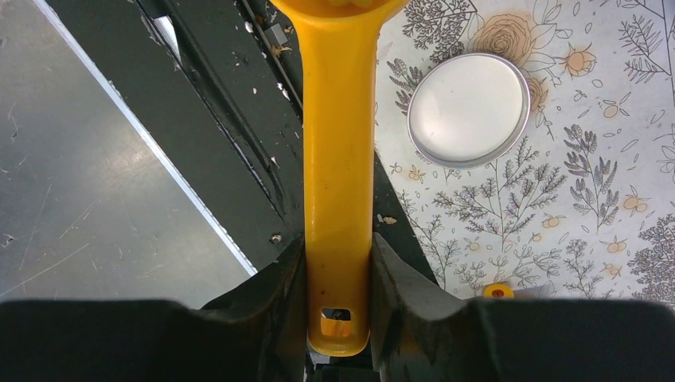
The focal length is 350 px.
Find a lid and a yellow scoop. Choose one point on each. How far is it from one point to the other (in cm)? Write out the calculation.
Lid: pixel (470, 103), depth ≈ 25.0 cm
Yellow scoop: pixel (338, 24), depth ≈ 9.6 cm
Offset in the image plane ≈ 9.7 cm
Depth offset = 25.0 − 9.6 = 15.4 cm
Distance = √(offset in the image plane² + depth offset²) = √(9.7² + 15.4²) = 18.2 cm
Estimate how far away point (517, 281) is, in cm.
33.7
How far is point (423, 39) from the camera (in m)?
0.23
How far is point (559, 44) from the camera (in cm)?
22.8
